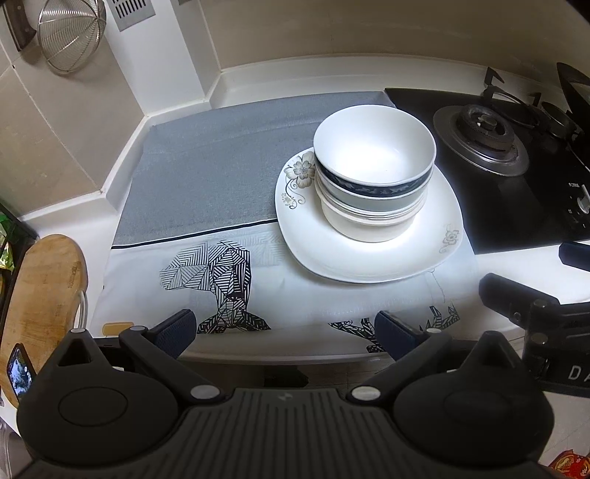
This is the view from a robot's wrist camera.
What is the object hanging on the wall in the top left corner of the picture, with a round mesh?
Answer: It is a metal wire mesh strainer with a handle.
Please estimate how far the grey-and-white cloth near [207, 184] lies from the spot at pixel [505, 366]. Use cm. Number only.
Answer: 42.1
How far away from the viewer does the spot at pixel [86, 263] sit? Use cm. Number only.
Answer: 37.5
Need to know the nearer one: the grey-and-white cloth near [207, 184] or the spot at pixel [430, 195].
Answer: spot at pixel [430, 195]
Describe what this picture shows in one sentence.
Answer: A robot gripper with black fingers is held over a kitchen counter where a stack of bowls sits on a white plate, next to a black stove and a wooden board.
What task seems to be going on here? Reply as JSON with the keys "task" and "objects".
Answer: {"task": "stacking or unstacking dishes on a kitchen counter", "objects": ["bowls", "plate"]}
